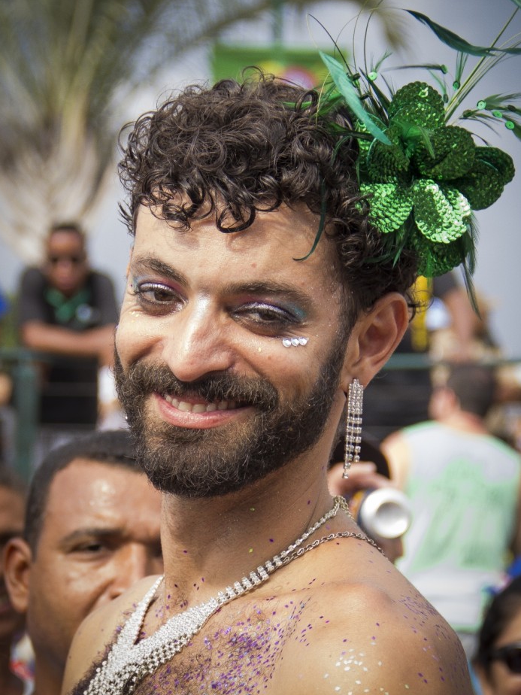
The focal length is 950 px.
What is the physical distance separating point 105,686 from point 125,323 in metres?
0.79

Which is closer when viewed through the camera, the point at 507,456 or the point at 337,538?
the point at 337,538

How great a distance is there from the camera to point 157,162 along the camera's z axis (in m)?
2.05

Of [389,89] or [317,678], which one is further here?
[389,89]

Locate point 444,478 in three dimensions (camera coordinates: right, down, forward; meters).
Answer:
(1.00, 0.71, 5.17)

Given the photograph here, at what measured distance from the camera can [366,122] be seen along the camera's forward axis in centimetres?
185

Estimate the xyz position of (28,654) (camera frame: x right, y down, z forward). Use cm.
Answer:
(-130, 172, 539)

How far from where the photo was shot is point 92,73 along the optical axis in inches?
511

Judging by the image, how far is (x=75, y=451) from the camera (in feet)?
10.8

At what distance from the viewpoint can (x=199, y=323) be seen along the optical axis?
1.85 m

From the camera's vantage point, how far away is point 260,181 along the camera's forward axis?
6.27ft

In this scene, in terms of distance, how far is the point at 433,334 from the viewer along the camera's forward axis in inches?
343

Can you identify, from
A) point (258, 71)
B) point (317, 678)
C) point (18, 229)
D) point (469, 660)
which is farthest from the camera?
point (18, 229)

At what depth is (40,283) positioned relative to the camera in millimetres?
6898

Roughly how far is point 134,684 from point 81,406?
4.73m

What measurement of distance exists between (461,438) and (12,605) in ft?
8.96

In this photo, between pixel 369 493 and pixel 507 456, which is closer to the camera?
pixel 369 493

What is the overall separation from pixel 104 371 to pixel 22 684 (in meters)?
3.36

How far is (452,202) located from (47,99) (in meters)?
12.1

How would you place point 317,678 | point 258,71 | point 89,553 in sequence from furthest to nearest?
point 89,553 → point 258,71 → point 317,678

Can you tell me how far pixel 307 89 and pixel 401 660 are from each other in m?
1.19

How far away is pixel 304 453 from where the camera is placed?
6.35 feet

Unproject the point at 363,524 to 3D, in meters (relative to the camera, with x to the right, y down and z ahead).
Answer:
(0.31, 0.54, 2.90)
